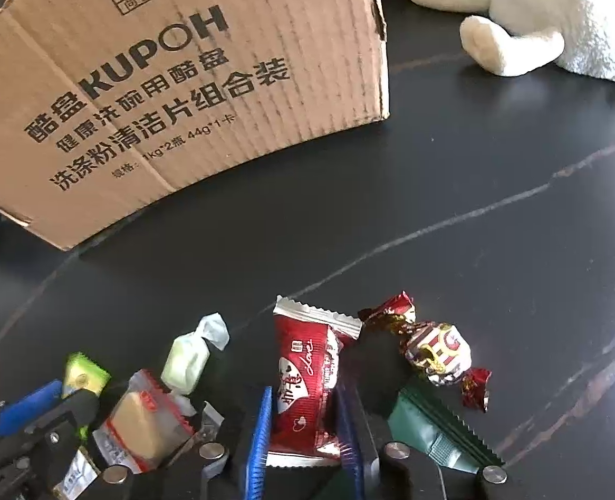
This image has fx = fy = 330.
how far is the spot at pixel (400, 238) from the spot at pixel (325, 178) in real life
Answer:
0.050 m.
For the log: distance between the spot at pixel (412, 286) and the spot at pixel (347, 235)?
Answer:
0.037 m.
Guess how far the spot at pixel (400, 238) is from the lens.
Answer:
0.142 m.
how about the spot at pixel (347, 235), is it farther than 0.07 m from the camera
Answer:
Yes.
Verify: the spot at pixel (412, 286) has smaller depth from the camera than the spot at pixel (284, 464).
Answer:
No.
What's the depth to the spot at pixel (325, 178)?
Answer:
0.163 m.
